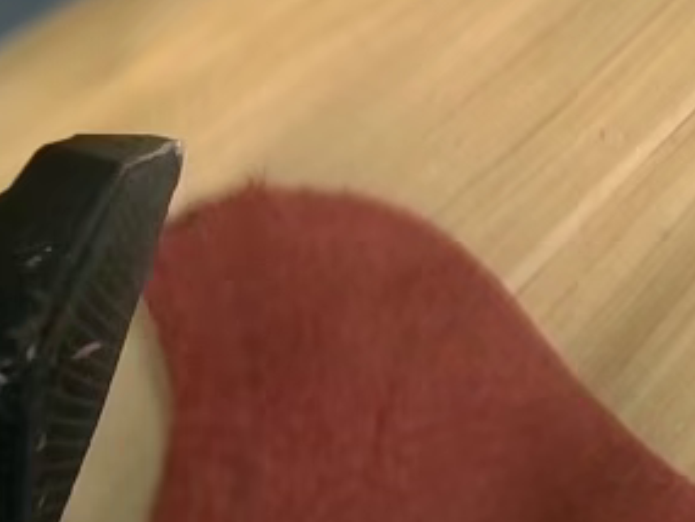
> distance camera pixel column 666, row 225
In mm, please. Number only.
185
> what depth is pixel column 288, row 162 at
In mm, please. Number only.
196
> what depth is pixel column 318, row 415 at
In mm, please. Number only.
167
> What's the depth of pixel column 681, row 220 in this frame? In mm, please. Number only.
185
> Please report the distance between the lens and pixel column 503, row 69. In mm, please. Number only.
203
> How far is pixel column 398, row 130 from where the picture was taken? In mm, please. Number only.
198
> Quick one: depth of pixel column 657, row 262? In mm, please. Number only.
182
